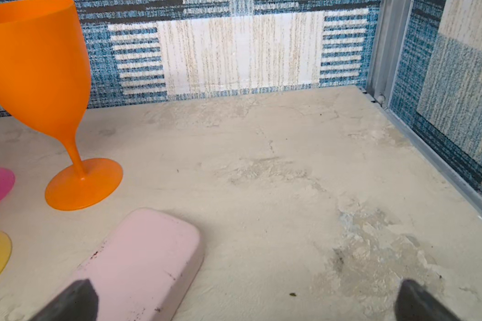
Operator: Which way is the orange cup at pixel (x=21, y=40) from the hand, and how far along each of the hand's axes?
A) right by 0.157 m / up by 0.042 m / forward by 0.154 m
B) left by 0.157 m / up by 0.042 m / forward by 0.154 m
C) right by 0.157 m / down by 0.042 m / forward by 0.154 m
D) left by 0.157 m / down by 0.042 m / forward by 0.154 m
Robot: B
